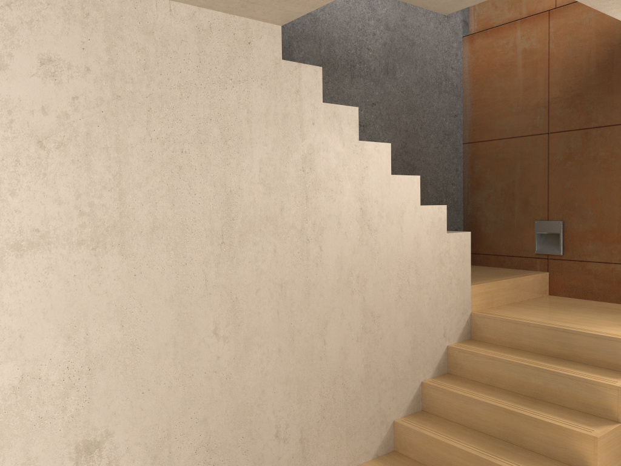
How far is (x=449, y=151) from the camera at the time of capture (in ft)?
15.3

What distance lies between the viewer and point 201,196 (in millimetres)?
2368

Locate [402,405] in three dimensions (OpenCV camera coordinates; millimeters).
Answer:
(548, 1025, 3208)

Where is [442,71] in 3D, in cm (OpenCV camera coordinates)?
(112, -137, 458)

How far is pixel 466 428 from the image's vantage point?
304cm

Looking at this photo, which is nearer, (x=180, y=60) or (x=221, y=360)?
(x=180, y=60)

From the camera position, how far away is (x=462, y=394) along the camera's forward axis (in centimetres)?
308

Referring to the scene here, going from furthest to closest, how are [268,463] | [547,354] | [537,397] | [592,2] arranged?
1. [547,354]
2. [537,397]
3. [268,463]
4. [592,2]

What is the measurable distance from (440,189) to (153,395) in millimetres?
3124

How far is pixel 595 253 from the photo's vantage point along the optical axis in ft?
12.8

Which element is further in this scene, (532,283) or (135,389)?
(532,283)

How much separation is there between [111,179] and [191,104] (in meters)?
0.48

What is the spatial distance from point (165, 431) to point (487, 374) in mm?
1919

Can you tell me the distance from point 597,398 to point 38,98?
288cm

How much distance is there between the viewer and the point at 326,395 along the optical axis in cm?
284

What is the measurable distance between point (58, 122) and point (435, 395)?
250 cm

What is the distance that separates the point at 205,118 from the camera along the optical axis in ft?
7.78

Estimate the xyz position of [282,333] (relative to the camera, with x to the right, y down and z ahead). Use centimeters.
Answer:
(-14, 50, 266)

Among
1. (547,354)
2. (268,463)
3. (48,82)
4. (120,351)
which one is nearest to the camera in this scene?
(48,82)

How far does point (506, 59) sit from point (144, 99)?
3.29 meters

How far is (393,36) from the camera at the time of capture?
13.8 feet

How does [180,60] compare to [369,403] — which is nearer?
[180,60]

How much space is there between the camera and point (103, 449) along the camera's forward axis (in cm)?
214
